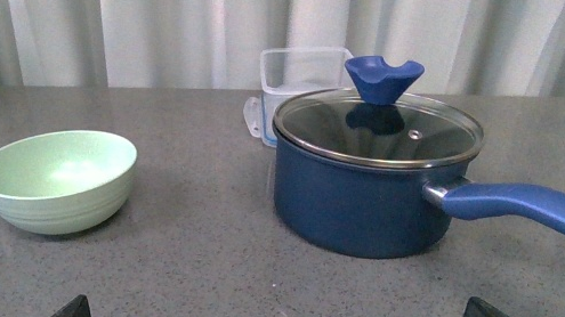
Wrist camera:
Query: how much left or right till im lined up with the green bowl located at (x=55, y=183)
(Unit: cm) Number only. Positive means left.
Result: +18.3
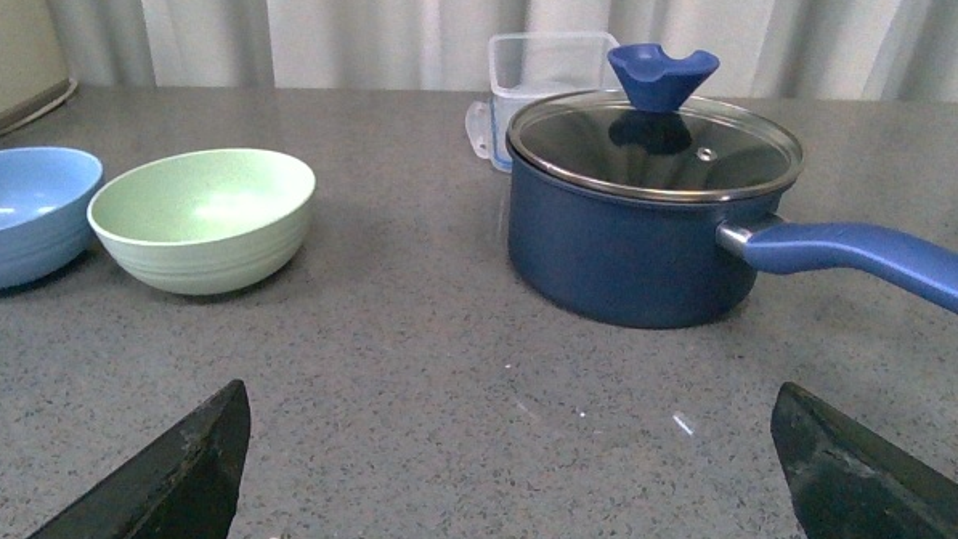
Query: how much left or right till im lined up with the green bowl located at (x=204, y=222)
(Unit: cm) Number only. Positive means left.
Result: +18.0
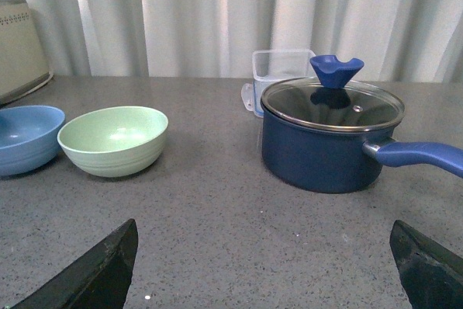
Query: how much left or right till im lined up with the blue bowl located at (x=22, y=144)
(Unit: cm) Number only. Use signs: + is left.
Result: +25.7
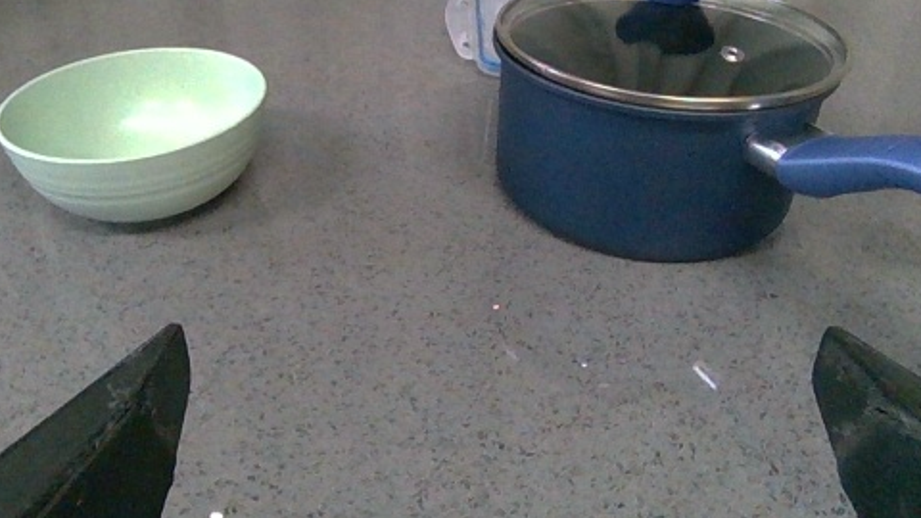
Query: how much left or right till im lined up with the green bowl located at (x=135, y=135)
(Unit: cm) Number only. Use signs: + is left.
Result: +18.1
